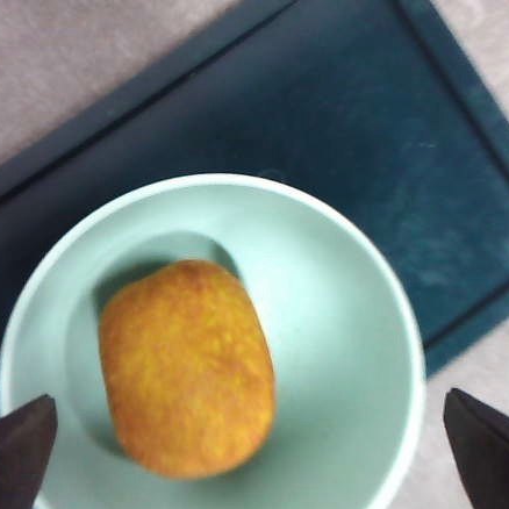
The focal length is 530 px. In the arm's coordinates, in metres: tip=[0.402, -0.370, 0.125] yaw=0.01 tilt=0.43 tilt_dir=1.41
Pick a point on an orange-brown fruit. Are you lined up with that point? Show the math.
Orange-brown fruit: at (187, 366)
Going straight down, the gripper lands at: (245, 381)
Gap right in the image ≈ -0.018 m
Gap up in the image ≈ 0.005 m
Image right, in the arm's axes = (cos(yaw), sin(yaw)) = (cos(0.01), sin(0.01)) = (1.000, 0.010)
Image up, in the arm's axes = (-sin(yaw), cos(yaw)) = (-0.010, 1.000)
Move = gap right × image right + gap up × image up = -0.018 × (1.000, 0.010) + 0.005 × (-0.010, 1.000) = (-0.018, 0.005) m
Target = tip + move = (0.402, -0.370) + (-0.018, 0.005) = (0.384, -0.365) m
Distance to move = √((-0.018)² + 0.005²) = 0.019 m
Lined up (within 0.02 m)? 0.019 < 0.02, so yes
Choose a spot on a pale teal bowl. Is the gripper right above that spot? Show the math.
Pale teal bowl: at (337, 267)
Going straight down, the gripper lands at: (245, 381)
Gap right in the image ≈ 0.032 m
Gap up in the image ≈ 0.037 m
Image right, in the arm's axes = (cos(yaw), sin(yaw)) = (cos(0.01), sin(0.01)) = (1.000, 0.010)
Image up, in the arm's axes = (-sin(yaw), cos(yaw)) = (-0.010, 1.000)
Move = gap right × image right + gap up × image up = 0.032 × (1.000, 0.010) + 0.037 × (-0.010, 1.000) = (0.032, 0.037) m
Target = tip + move = (0.402, -0.370) + (0.032, 0.037) = (0.434, -0.333) m
Distance to move = √(0.032² + 0.037²) = 0.049 m
Lined up (within 0.02 m)? 0.049 ≥ 0.02, so no
